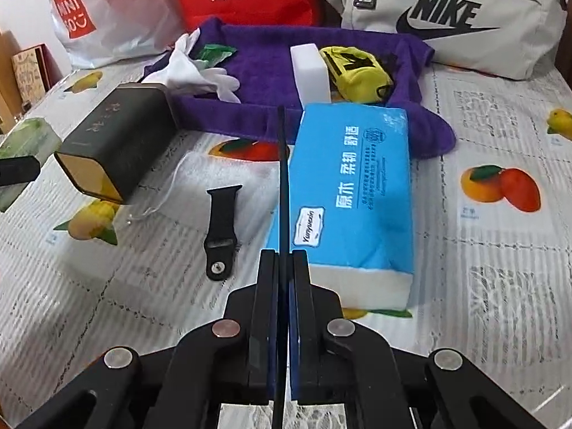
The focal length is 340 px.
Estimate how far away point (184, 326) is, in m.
0.219
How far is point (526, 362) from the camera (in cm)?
16.1
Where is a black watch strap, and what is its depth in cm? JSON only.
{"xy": [221, 244], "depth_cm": 26.8}
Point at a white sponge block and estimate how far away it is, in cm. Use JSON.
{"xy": [311, 75], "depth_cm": 33.2}
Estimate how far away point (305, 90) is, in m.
0.342
